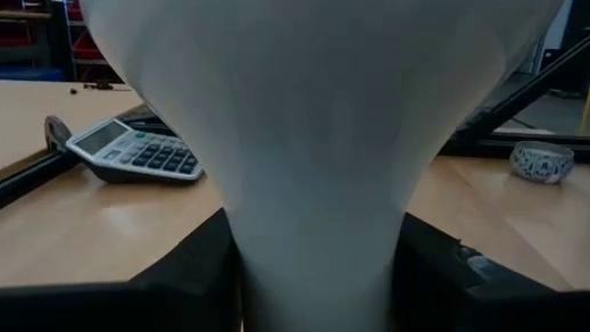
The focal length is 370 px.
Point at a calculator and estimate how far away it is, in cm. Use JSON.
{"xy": [129, 155], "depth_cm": 40.8}
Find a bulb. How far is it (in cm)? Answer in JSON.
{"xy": [313, 54], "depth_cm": 5.2}
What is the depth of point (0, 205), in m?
0.331
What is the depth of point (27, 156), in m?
0.457
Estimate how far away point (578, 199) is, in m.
0.397
